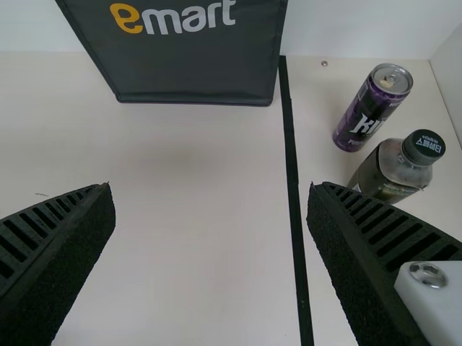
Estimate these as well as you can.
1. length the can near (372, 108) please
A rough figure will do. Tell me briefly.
Roughly 16 cm at its longest.
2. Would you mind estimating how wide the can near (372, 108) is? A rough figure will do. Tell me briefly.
About 6 cm.
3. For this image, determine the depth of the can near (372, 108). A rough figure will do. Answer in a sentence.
The can near (372, 108) sits about 39 cm away.
